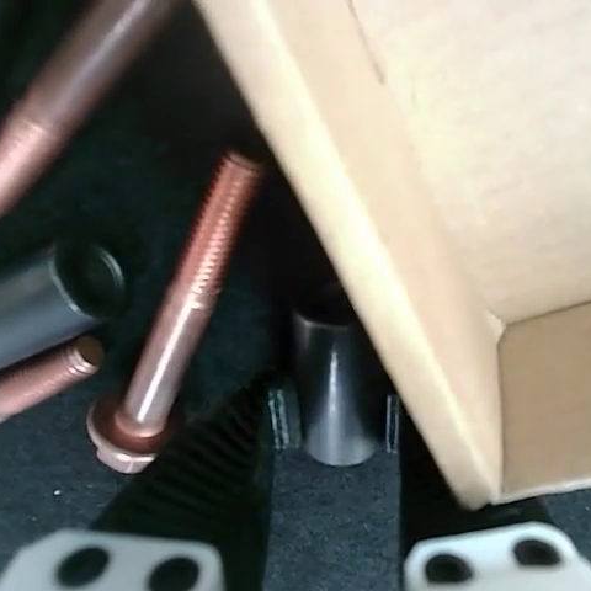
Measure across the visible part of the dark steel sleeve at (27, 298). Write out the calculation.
True size ≈ 1.8 cm
Edges: (12, 270), (54, 345)
Size in the image = √((54 − 12)² + (345 − 270)²) = 86 px
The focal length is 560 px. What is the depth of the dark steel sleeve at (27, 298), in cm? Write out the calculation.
Distance from the camera = focal length × true size / size in the image = 560 × 1.8 / 86 = 11.7 cm
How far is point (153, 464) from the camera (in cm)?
9.3
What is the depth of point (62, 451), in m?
0.152
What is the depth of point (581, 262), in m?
0.106
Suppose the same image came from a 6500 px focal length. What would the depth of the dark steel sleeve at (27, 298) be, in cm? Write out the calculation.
Distance from the camera = focal length × true size / size in the image = 6500 × 1.8 / 86 = 136.0 cm
